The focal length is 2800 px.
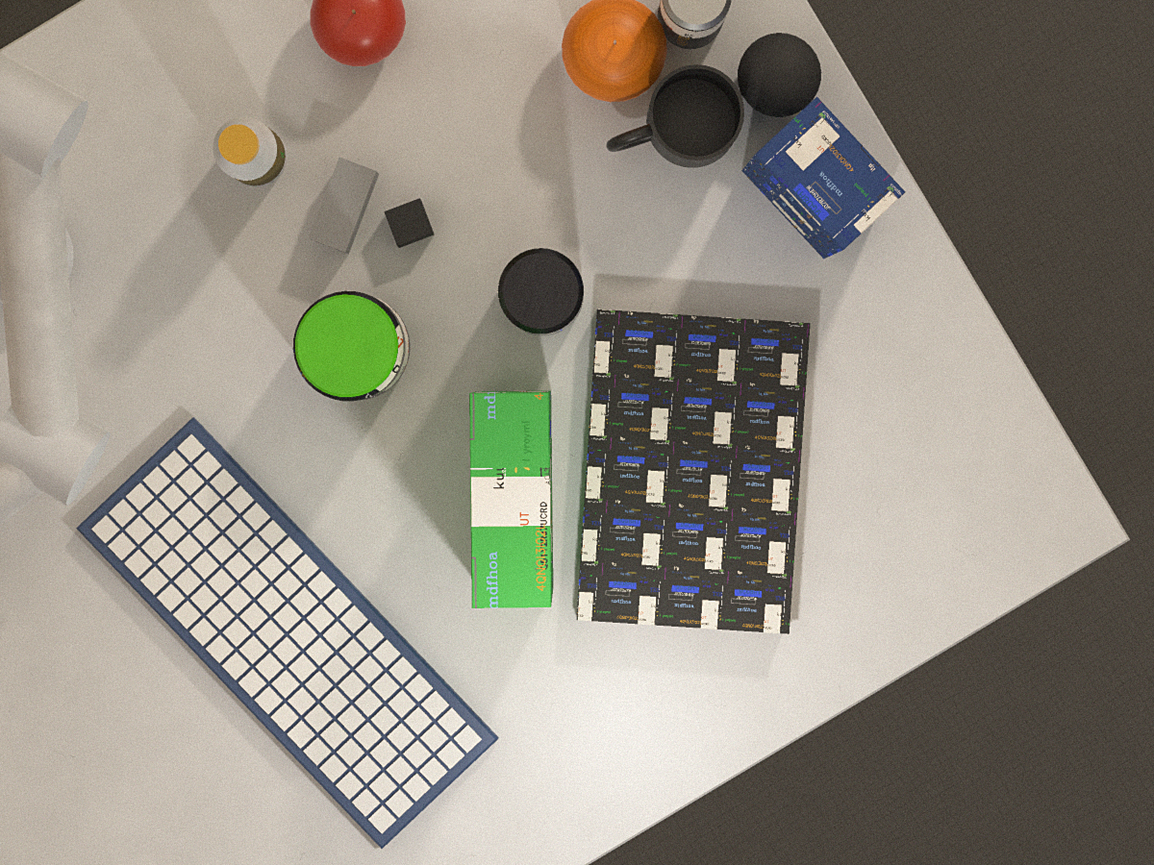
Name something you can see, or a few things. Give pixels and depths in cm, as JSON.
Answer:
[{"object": "bottle", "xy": [249, 152], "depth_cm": 213.7}, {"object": "box", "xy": [511, 499], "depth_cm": 208.1}]

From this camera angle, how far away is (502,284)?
2.147 m

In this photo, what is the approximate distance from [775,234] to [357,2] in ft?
1.258

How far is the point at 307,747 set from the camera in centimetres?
226.0

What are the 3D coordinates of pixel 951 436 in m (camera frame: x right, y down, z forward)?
(0.303, 0.004, 2.270)

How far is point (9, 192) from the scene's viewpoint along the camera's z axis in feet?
6.616

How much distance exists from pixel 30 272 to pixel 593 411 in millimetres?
468

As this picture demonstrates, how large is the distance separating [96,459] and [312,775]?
1.042ft

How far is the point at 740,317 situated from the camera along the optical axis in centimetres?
226.8

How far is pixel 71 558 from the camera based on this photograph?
2.273 meters

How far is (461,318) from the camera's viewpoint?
2.268 metres

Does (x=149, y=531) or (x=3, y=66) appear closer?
(x=3, y=66)

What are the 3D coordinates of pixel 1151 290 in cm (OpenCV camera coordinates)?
(59.9, -14.8, 292.1)

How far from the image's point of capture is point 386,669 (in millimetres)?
2260

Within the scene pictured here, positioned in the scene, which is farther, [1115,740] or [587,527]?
[1115,740]

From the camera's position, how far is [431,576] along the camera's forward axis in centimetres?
227.3

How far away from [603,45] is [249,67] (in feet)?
0.969
